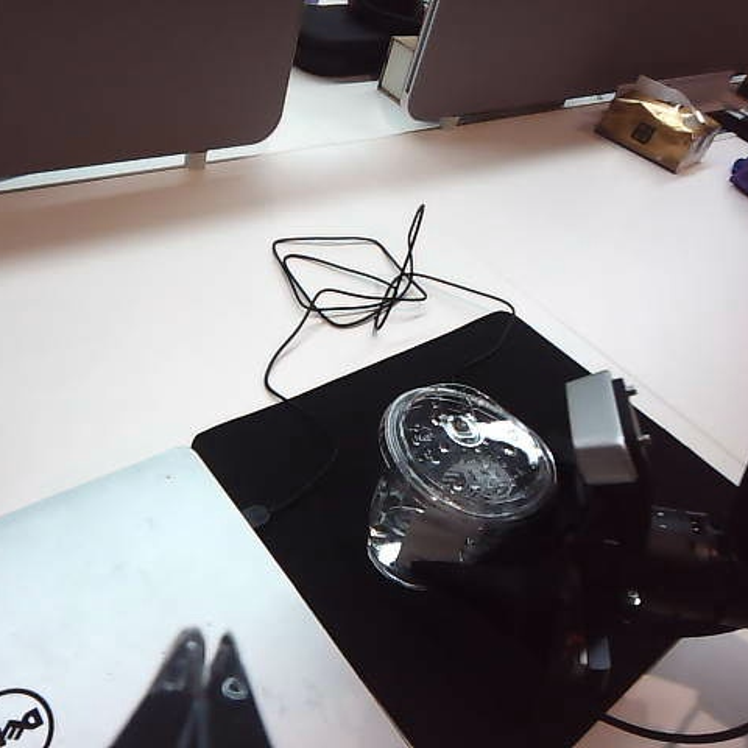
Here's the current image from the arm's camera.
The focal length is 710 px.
How far to go forward till I'm level with the domed lid at x=468, y=452? Measure in cm. Round it. Format: JSON
Answer:
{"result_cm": 25}
Relative to my fingertips, how far to the side is the domed lid at x=468, y=452? Measure in cm. Round it. Format: JSON Use signs: + is right.
Answer:
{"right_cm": 11}
